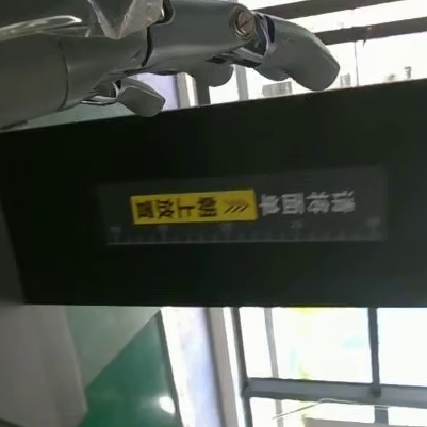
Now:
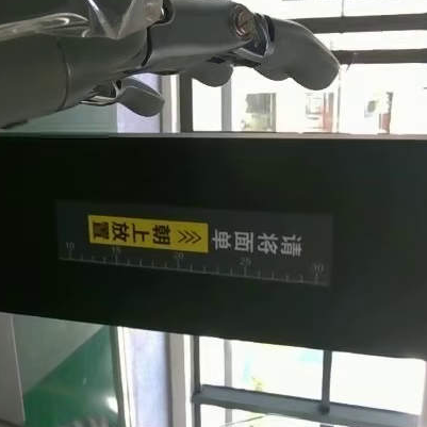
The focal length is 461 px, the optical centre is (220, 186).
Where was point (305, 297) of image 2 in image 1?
[362, 254]
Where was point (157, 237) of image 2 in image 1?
[202, 210]
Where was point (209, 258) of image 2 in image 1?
[258, 225]
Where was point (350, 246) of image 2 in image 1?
[405, 195]
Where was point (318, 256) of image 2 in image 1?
[373, 209]
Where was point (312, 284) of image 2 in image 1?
[368, 240]
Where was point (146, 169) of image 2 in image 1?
[185, 142]
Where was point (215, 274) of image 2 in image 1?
[266, 240]
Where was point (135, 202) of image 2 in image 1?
[177, 177]
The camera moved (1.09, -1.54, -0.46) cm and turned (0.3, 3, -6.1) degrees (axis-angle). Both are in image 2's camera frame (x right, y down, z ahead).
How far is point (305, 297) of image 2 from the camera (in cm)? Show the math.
Match in image 1: (362, 254)
Lens distortion: small
Without the rotation = (362, 254) rotated by (-0.3, -3, 6.1) degrees = (328, 269)
Disparity in y = 269 - 297 = -28 px
Pixels from centre = 269 - 186 = 83 px
Depth = (focal length · move down - pixels from centre · move ahead) / disparity = (461 · (-1.54) - 83 · (-0.46)) / (-28) = (-709.94 - (-38.18)) / (-28) = -671.76 / (-28) = 24.0 cm
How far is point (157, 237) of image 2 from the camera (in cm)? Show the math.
Match in image 1: (202, 210)
Lens distortion: small
Without the rotation = (202, 210) rotated by (-0.3, -3, 6.1) degrees = (175, 209)
Disparity in y = 209 - 237 = -28 px
Pixels from centre = 209 - 186 = 23 px
Depth = (focal length · move down - pixels from centre · move ahead) / disparity = (461 · (-1.54) - 23 · (-0.46)) / (-28) = (-709.94 - (-10.58)) / (-28) = -699.36 / (-28) = 25.0 cm
